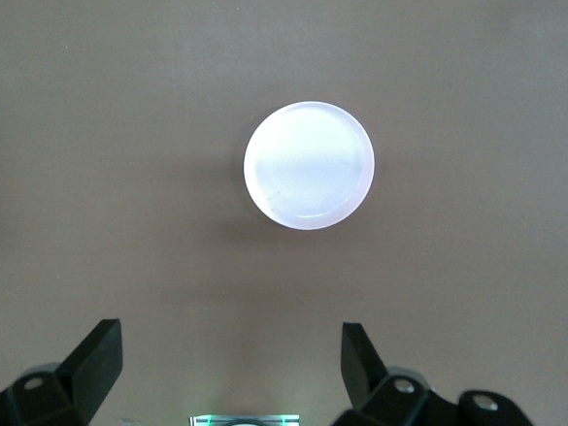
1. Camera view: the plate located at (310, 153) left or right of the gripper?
Pretty sure it's right.
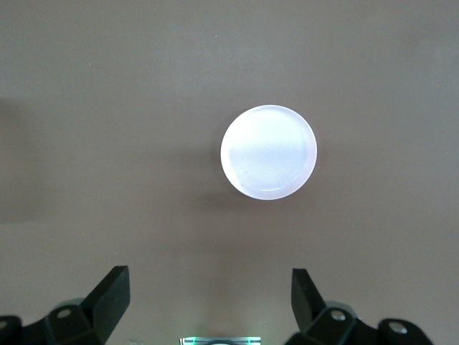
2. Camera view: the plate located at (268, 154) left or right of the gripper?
Pretty sure it's right.
